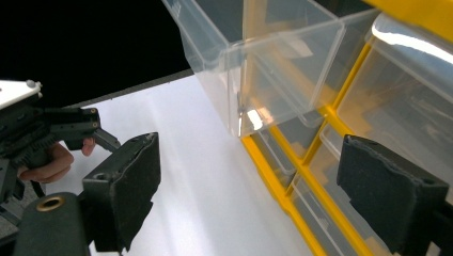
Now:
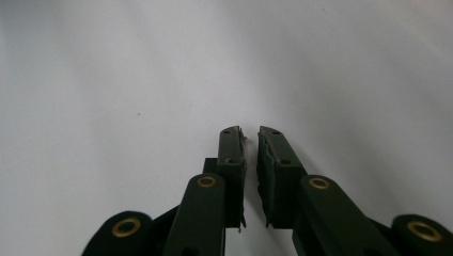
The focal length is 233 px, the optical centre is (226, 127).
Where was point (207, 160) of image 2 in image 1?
on the gripper
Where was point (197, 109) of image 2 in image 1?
out of view
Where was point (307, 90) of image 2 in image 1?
out of view
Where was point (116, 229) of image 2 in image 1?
on the gripper
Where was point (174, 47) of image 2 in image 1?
out of view
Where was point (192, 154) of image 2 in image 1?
out of view
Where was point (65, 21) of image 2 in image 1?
[133, 246]
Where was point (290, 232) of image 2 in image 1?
out of view
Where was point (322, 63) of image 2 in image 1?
out of view
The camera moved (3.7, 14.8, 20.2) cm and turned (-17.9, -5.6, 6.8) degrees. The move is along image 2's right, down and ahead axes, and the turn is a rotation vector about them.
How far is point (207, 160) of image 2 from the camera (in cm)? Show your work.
In image 1: it moves with the camera, so can't triangulate
Estimated depth ≈ 8.7 cm
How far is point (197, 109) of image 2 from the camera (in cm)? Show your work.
In image 1: out of view, so can't triangulate
Estimated depth ≈ 13.0 cm
